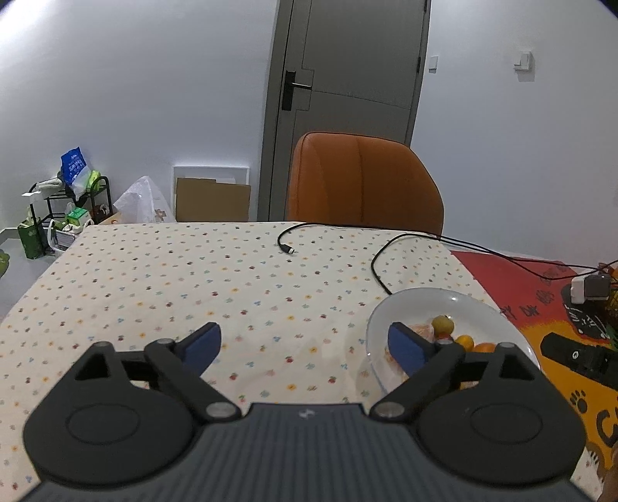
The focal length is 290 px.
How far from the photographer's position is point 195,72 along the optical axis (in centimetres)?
123.2

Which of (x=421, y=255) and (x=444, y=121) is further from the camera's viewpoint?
(x=444, y=121)

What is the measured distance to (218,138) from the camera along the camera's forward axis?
1448 millimetres

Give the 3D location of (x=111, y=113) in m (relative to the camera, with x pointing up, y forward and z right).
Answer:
(0.849, 1.240, -1.141)

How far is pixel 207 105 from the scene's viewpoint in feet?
4.41

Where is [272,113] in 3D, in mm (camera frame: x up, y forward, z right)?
(787, 1413, -185)

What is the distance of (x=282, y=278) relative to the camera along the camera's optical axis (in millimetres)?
367

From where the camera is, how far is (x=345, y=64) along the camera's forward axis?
1.31m

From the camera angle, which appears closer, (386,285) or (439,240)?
(386,285)

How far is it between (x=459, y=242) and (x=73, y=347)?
2.194 ft

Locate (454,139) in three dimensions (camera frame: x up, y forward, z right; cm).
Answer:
(57.0, 116.2, 71.1)

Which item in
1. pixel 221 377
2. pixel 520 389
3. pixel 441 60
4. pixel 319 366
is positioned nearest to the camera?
pixel 520 389

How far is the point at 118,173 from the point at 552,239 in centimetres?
212.1

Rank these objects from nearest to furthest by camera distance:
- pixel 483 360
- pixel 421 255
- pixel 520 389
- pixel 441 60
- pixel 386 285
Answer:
1. pixel 520 389
2. pixel 483 360
3. pixel 386 285
4. pixel 421 255
5. pixel 441 60

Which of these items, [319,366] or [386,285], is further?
[386,285]

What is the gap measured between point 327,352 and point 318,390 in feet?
0.15

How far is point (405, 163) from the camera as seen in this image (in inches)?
27.32

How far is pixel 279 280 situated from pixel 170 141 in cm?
145.1

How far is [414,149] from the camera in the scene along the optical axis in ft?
5.08

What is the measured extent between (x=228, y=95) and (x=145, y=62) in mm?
557

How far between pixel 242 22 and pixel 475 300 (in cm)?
163.4

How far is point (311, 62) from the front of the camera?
1.29 metres

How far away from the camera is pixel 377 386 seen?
240mm
